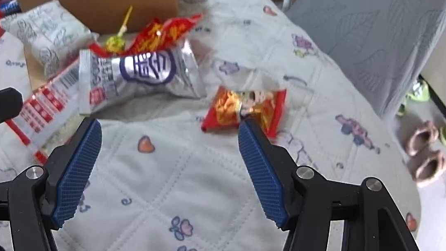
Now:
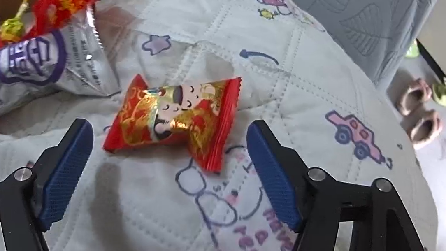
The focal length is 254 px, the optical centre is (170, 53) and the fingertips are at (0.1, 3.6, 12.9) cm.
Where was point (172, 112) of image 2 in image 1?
[250, 104]
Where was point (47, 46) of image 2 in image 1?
[164, 60]
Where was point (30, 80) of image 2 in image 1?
[145, 81]
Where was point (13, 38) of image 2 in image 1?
[118, 51]
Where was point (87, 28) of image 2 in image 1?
[184, 51]
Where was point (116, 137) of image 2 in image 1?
[210, 120]
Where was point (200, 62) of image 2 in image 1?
[259, 80]
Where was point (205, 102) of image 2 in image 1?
[267, 100]
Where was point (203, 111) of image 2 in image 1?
[267, 104]
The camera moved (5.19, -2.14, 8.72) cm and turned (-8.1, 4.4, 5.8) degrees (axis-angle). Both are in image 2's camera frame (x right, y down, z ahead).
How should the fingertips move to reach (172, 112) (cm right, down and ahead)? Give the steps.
Same point in image 1: (250, 104)
Lens distortion: too large to triangulate
Depth ≈ 12.1 cm
Right of the camera = (x - centre x) * depth / focal length = (172 - 170) * 12.1 / 254 = 0.1 cm
Down from the camera = (y - centre y) * depth / focal length = (112 - 53) * 12.1 / 254 = 2.8 cm
From the fingertips = (right, down, depth) - fingertips = (0.1, 2.8, 12.1) - (0.1, 3.6, 12.9) = (0.0, -0.8, -0.8) cm
Between the fingers? yes
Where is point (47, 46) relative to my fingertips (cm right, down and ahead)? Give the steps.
Same point in image 1: (164, 60)
Lens distortion: too large to triangulate
Depth ≈ 14.6 cm
Right of the camera ≈ -7.7 cm
Down from the camera ≈ -0.4 cm
From the fingertips = (right, down, depth) - fingertips = (-7.7, -0.4, 14.6) - (0.1, 3.6, 12.9) = (-7.8, -4.0, 1.7) cm
Between the fingers? no
